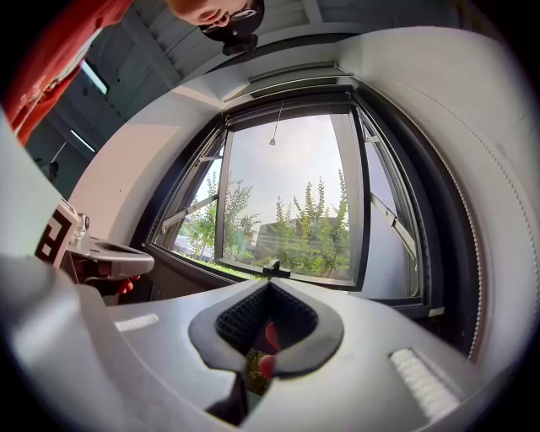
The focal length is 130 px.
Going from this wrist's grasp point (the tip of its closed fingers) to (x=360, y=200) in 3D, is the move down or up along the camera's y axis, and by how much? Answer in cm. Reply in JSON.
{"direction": "up", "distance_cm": 11.7}

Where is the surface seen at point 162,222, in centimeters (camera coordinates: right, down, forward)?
(-36.9, 1.8, 36.9)

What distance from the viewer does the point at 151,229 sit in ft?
1.091

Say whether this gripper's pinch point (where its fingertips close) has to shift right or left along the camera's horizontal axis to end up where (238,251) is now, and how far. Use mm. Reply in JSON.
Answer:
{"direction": "left", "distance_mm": 148}

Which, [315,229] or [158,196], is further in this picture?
[315,229]

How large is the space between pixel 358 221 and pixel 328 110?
53.2cm

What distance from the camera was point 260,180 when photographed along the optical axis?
60.0 cm

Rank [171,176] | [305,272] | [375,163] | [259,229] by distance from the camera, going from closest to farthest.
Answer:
[375,163], [171,176], [305,272], [259,229]

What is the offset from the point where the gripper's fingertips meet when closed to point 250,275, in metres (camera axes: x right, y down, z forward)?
(-0.079, 0.217, 0.451)

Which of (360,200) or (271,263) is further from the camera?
(271,263)

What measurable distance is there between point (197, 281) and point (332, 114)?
2.658 ft

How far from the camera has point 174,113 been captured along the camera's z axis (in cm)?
36.3

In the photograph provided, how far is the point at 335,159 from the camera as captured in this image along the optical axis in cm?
48.2

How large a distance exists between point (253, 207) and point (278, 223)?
5.56 inches

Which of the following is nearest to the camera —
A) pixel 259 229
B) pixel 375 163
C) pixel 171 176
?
pixel 375 163

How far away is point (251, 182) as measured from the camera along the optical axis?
2.021 ft

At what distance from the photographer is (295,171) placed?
0.542 m

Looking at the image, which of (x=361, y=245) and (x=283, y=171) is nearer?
(x=361, y=245)

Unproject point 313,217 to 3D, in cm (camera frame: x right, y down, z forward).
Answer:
(18.4, 0.1, 51.1)

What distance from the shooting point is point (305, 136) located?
52.8 centimetres

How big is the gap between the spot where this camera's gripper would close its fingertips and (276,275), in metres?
0.451

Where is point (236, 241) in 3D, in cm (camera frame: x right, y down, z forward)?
(-16.4, 12.6, 63.6)

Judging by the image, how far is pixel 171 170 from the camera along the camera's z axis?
0.409 m

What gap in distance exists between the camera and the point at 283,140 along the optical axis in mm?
567

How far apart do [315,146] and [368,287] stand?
618mm

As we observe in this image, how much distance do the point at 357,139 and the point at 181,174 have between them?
709 millimetres

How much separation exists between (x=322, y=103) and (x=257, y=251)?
0.767m
